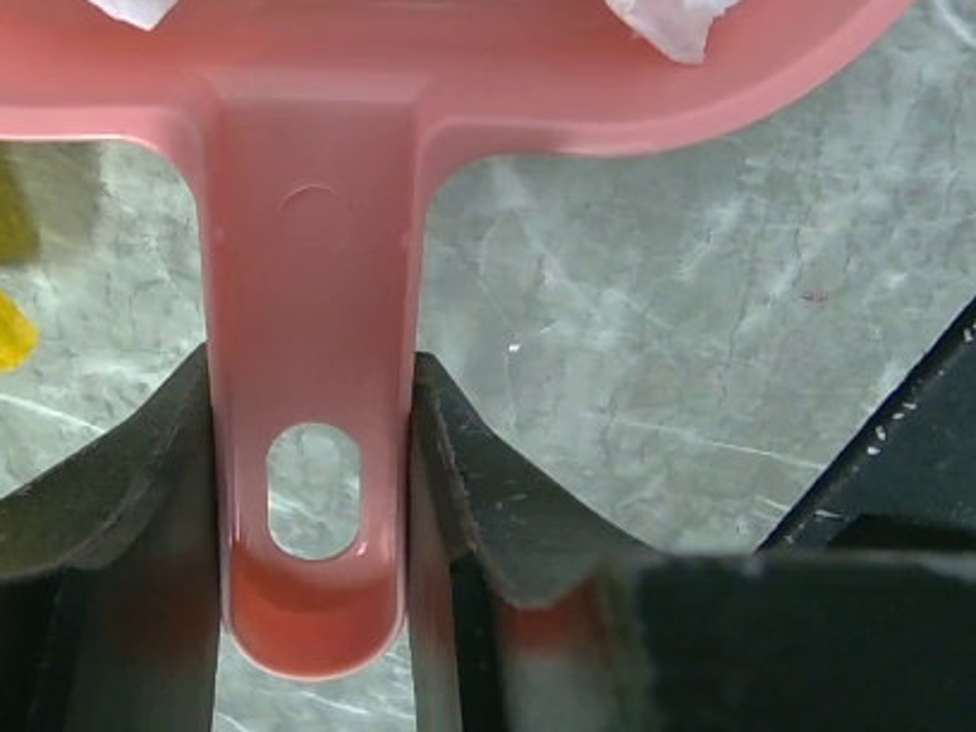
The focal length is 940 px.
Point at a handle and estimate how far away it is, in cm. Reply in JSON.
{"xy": [312, 211], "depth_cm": 11.0}
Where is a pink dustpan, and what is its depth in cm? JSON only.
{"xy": [312, 104], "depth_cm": 10.7}
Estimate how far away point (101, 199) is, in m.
0.180
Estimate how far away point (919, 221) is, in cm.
16.8
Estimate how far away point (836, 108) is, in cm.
15.4
